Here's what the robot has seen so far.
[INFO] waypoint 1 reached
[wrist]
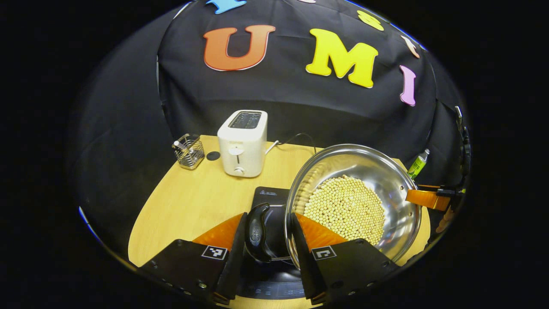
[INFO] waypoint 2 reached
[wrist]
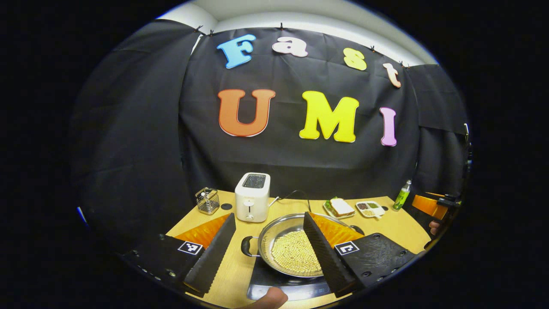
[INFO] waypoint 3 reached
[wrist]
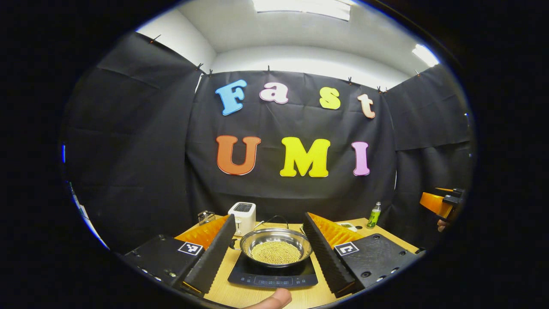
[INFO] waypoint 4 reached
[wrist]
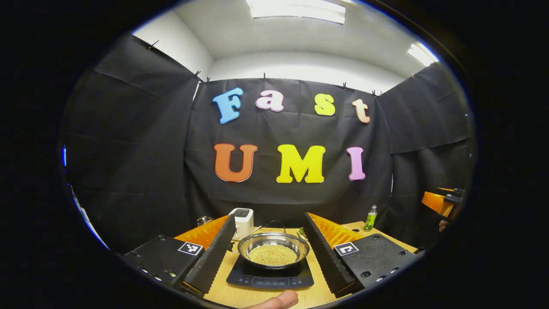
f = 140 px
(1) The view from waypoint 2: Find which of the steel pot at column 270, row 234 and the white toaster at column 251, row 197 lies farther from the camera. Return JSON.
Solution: {"result": "white toaster"}
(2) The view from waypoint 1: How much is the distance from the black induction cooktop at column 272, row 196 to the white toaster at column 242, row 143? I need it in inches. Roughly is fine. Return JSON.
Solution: {"result_in": 6}
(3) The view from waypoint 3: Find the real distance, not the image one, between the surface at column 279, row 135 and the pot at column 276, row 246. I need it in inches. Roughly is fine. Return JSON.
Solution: {"result_in": 31}
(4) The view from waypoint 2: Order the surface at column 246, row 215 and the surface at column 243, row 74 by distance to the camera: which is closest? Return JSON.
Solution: {"result": "surface at column 246, row 215"}
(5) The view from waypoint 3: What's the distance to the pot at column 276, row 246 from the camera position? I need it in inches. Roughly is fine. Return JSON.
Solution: {"result_in": 18}
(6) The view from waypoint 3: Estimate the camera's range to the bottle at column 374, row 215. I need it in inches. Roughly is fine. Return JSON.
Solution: {"result_in": 24}
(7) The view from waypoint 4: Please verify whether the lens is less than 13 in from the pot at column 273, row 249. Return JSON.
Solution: {"result": false}
